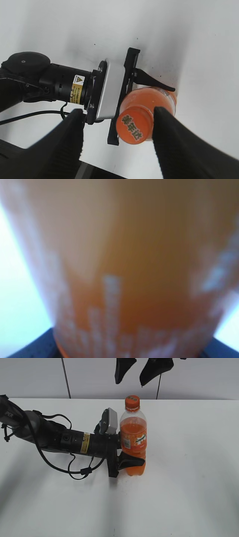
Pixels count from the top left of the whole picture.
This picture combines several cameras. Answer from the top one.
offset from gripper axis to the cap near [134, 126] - right 13 millimetres, down 21 millimetres
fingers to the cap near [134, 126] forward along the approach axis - 22 millimetres
